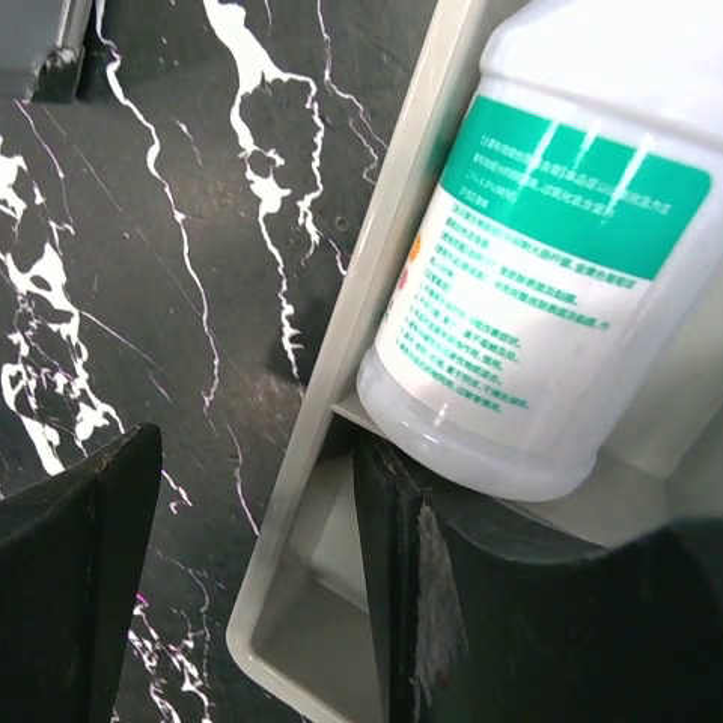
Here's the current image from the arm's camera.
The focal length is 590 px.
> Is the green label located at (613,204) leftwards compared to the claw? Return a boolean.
False
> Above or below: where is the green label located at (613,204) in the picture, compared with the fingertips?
Above
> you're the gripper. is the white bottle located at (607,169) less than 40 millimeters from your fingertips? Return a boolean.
False
